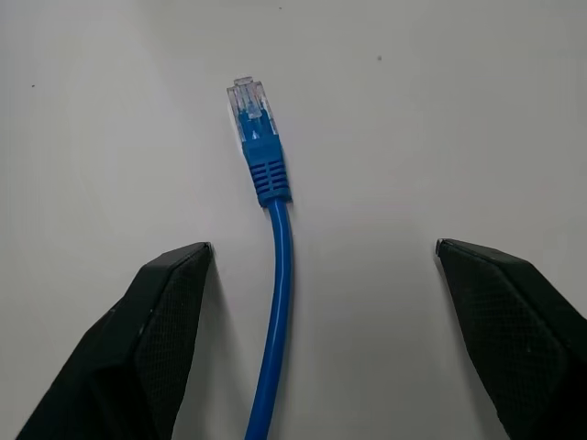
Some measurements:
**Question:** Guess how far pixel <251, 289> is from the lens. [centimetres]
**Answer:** 10.3

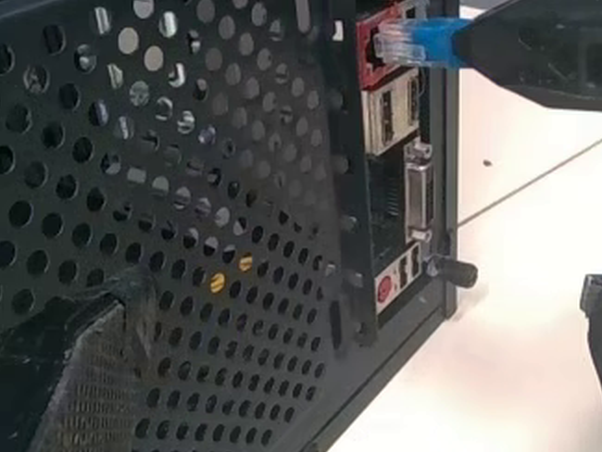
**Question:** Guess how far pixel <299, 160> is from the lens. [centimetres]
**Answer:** 19.0

